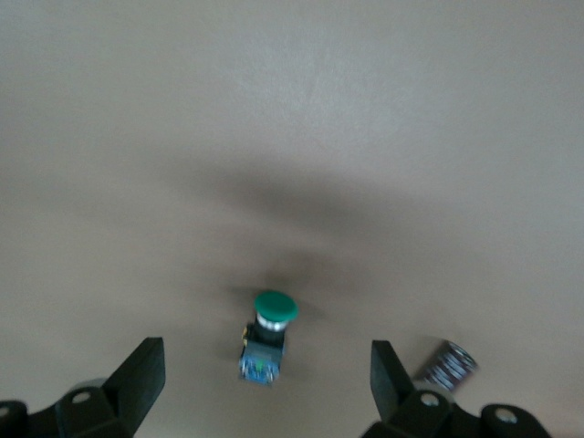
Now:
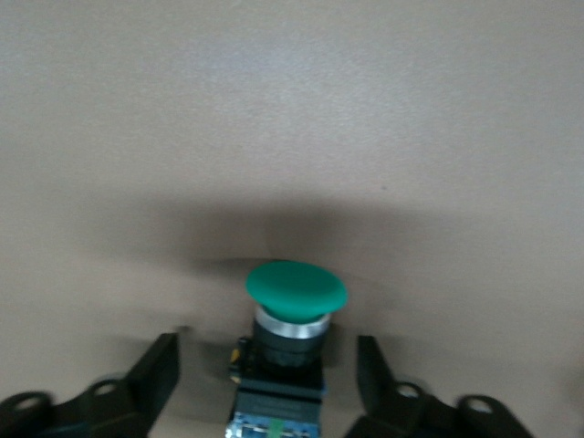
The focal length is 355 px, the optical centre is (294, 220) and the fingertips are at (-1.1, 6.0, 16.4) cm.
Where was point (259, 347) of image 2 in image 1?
[256, 329]
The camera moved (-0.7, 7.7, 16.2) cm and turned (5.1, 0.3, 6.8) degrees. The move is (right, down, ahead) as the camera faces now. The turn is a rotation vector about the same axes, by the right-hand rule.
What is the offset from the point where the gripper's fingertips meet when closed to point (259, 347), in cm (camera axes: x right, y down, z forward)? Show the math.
In image 1: (256, 329)
Lens distortion: small
With the camera's turn undone = (256, 329) rotated by (-5.1, -0.3, -6.8) degrees = (268, 369)
Parallax in y = 369 - 347 = 22 px
Pixels from centre = 369 - 220 = 149 px
Depth = (focal length * move down - pixels from centre * move ahead) / parallax = (355 * 7.7 - 149 * 16.2) / 22 = (2733.5 - 2413.8) / 22 = 319.7 / 22 = 14.5 cm
Right of the camera = (x - centre x) * depth / focal length = (259 - 294) * 14.5 / 355 = -1.4 cm
Down from the camera = (y - centre y) * depth / focal length = (347 - 220) * 14.5 / 355 = 5.2 cm
From the fingertips = (right, down, depth) - fingertips = (-1.4, 5.2, 14.5) - (-1.1, 6.0, 16.4) = (-0.3, -0.8, -1.9) cm
Is that point where the fingertips would close? yes
